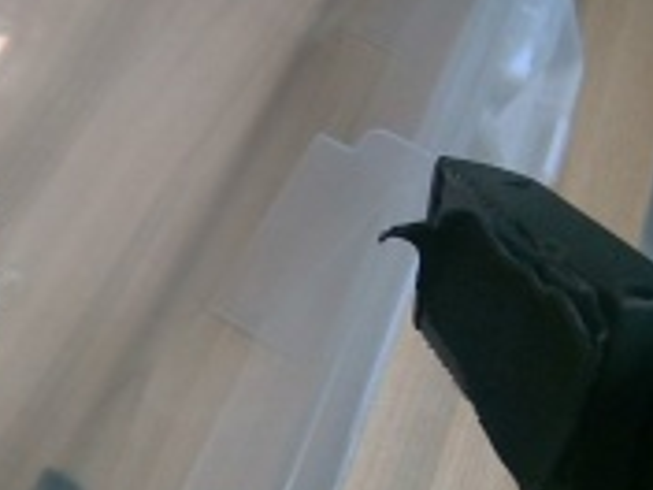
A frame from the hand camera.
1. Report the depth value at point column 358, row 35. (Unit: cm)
Somewhere near 29.2 centimetres.
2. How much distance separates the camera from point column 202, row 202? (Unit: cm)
I'd estimate 24.3 centimetres.
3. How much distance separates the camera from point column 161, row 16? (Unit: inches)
Somewhere near 10.5 inches.
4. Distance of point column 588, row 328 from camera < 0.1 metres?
Yes.
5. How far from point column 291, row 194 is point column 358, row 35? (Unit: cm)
Somewhere around 7.3 centimetres.
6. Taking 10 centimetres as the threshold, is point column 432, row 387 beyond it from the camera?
Yes.
